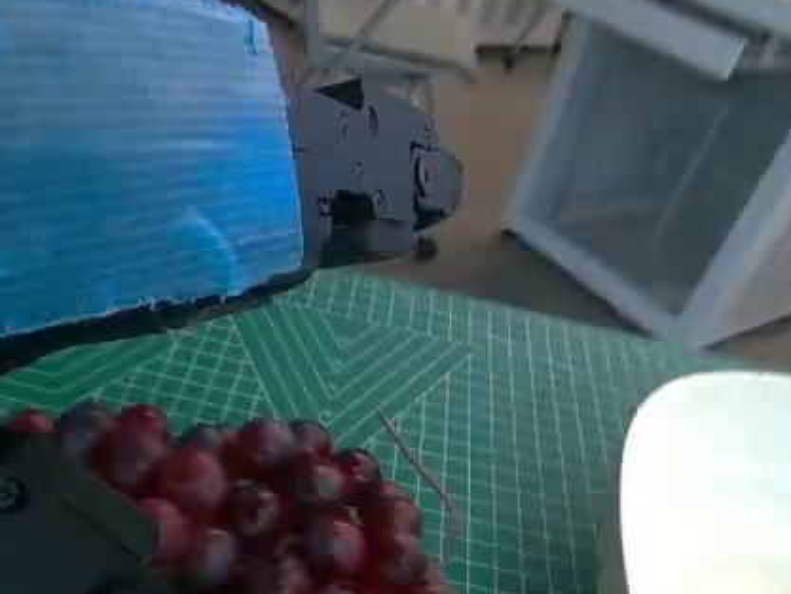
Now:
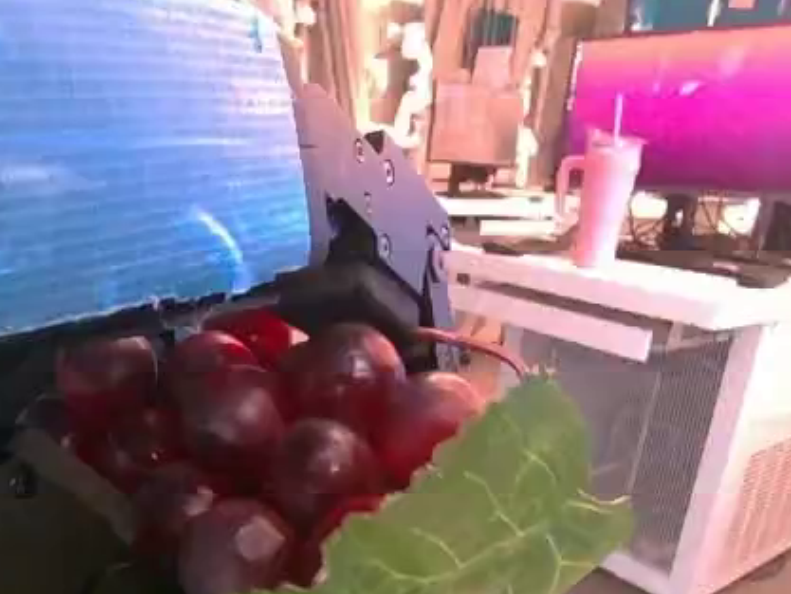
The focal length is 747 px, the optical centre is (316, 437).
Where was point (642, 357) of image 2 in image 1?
[724, 74]
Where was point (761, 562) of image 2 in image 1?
[769, 320]
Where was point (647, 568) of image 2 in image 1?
[655, 310]
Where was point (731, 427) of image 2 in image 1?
[790, 172]
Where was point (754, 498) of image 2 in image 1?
[784, 253]
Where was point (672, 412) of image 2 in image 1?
[732, 147]
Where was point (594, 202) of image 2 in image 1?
out of view
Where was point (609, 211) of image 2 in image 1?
out of view
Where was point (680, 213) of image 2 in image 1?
out of view
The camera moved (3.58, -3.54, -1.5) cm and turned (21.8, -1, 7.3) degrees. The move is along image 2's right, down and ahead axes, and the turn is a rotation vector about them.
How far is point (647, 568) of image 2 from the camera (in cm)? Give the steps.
Match in image 1: (655, 310)
Lens distortion: small
Without the rotation = (655, 310) rotated by (-21.8, 1, -7.3) degrees = (669, 553)
Disparity in x = 669 - 647 = 22 px
Pixels from centre = 669 - 316 = 353 px
Depth = (focal length · move right - pixels from centre · move ahead) / disparity = (747 · 3.58 - 353 · (-1.5)) / 22 = (2674.26 - (-529.5)) / 22 = 3203.76 / 22 = 145.6 cm
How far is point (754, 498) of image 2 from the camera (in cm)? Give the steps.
Match in image 1: (784, 253)
Lens distortion: small
Without the rotation = (784, 253) rotated by (-21.8, 1, -7.3) degrees = (777, 483)
Disparity in x = 777 - 754 = 23 px
Pixels from centre = 777 - 316 = 461 px
Depth = (focal length · move right - pixels from centre · move ahead) / disparity = (747 · 3.58 - 461 · (-1.5)) / 23 = (2674.26 - (-691.5)) / 23 = 3365.76 / 23 = 146.3 cm
